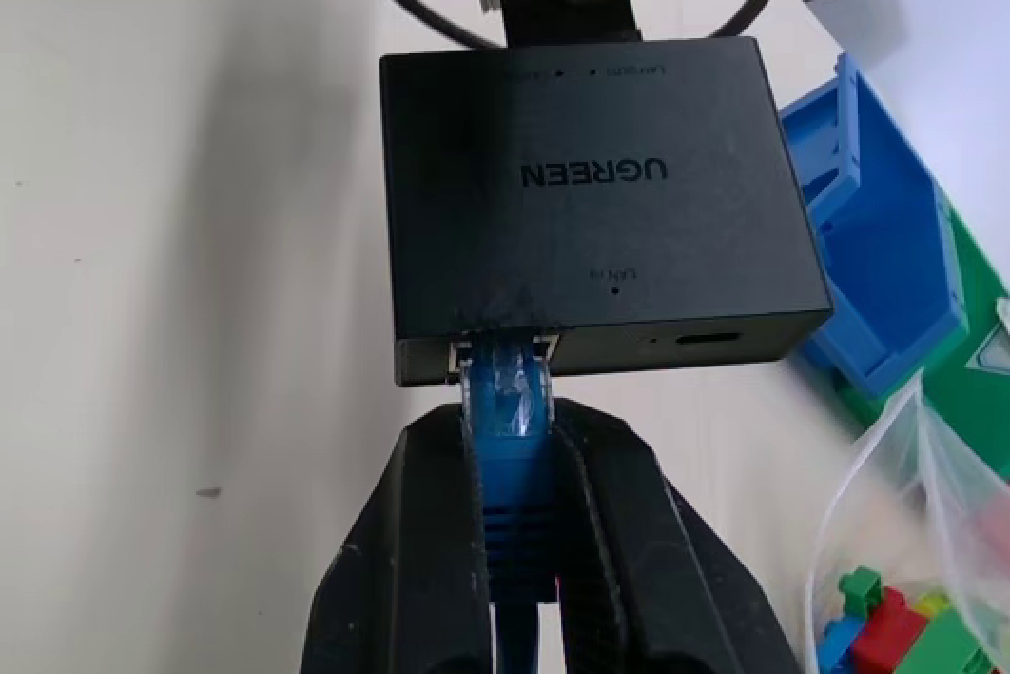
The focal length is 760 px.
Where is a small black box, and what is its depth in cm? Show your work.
Location: (598, 200)
Opposite edges: (389, 221), (799, 196)
Span in the image = sqrt((799 - 389)^2 + (221 - 196)^2) = 411 px
Physical span ≈ 6.2 cm
Distance from the camera = focal length * physical span / span in the image = 760 * 6.2 / 411 = 11.5 cm
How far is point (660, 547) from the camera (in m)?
0.067
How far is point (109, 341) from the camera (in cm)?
17.3
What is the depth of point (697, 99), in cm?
12.7
